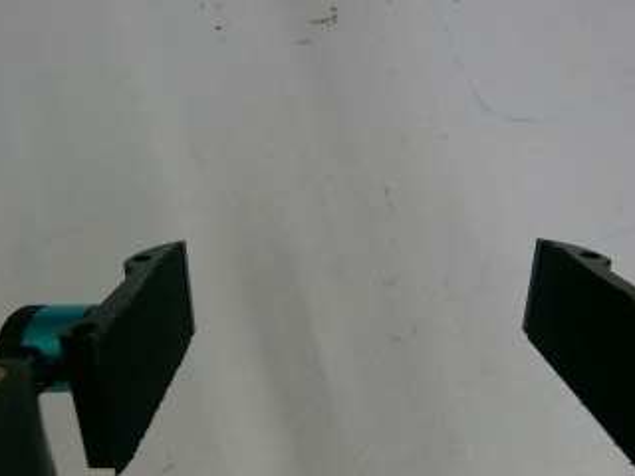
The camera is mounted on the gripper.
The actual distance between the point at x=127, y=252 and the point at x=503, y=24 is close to 225 mm.
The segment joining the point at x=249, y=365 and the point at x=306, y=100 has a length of 130 mm.
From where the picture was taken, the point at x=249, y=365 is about 197 mm away.
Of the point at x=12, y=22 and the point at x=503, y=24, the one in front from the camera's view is the point at x=12, y=22.
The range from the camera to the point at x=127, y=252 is 193 mm.
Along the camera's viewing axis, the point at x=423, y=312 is 212 mm out.
